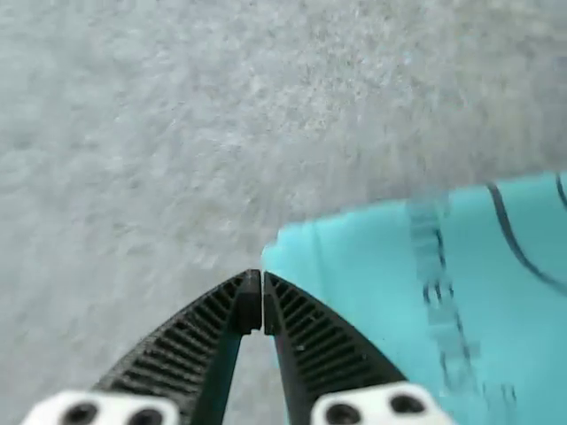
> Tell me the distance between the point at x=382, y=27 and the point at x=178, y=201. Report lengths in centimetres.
12.8
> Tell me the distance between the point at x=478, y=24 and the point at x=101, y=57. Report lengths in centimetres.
19.0
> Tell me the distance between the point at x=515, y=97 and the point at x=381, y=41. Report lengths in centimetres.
6.3
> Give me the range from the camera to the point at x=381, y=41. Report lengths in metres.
0.187
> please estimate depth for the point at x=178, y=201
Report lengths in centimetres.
20.6
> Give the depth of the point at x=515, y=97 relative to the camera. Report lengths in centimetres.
17.2
